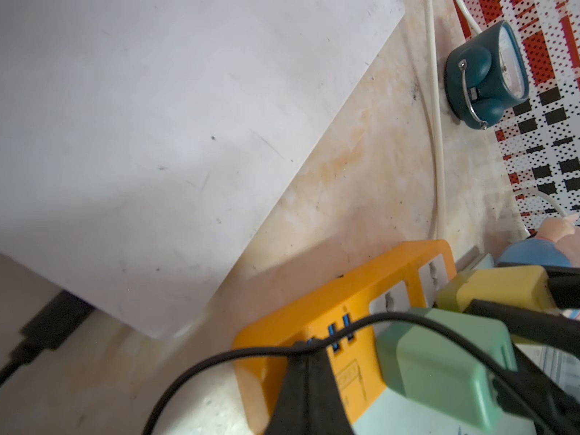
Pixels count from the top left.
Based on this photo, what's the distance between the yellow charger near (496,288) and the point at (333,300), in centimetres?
~9.0 centimetres
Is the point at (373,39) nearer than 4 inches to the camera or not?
No
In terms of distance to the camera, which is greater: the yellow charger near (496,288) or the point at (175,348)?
The yellow charger near (496,288)
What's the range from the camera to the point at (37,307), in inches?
~3.2 inches
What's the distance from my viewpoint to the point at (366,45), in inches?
~6.7 inches
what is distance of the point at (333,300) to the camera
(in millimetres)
~120 millimetres
